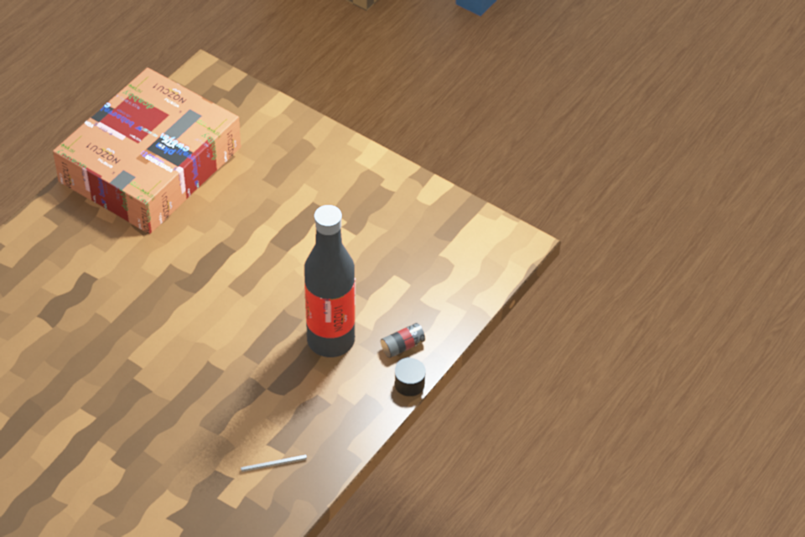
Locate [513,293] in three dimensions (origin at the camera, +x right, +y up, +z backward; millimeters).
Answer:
(140, -31, -2322)

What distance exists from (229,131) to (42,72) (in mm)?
1496

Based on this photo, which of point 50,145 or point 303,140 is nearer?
point 303,140

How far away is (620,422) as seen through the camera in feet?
10.746

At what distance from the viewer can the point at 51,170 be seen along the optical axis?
3636 millimetres

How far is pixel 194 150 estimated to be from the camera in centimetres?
238.6

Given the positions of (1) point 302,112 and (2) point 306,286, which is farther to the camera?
(1) point 302,112

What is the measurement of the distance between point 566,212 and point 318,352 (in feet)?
4.644

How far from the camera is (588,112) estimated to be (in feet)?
12.339

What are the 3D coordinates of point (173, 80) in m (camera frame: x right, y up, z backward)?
(-0.318, 0.261, -2.552)

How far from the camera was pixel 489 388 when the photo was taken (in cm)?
331.8

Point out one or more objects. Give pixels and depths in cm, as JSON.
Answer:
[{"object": "battery", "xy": [402, 340], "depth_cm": 224.2}, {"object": "box", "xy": [148, 149], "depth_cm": 238.6}]

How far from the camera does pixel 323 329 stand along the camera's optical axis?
87.05 inches

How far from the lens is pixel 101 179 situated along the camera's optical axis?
2354 millimetres

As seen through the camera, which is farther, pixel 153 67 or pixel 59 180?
pixel 153 67

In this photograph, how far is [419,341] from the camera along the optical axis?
2.254m

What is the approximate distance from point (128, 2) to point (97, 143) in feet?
5.307

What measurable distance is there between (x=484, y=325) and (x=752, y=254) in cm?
136.6
